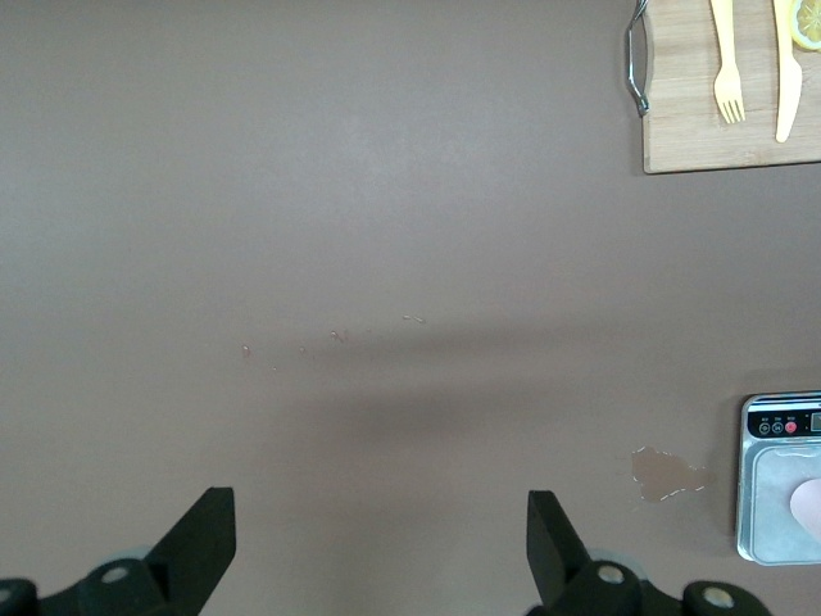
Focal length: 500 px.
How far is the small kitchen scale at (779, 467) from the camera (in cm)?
57.9
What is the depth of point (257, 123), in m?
0.529
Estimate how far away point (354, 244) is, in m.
0.549
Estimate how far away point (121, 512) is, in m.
0.605
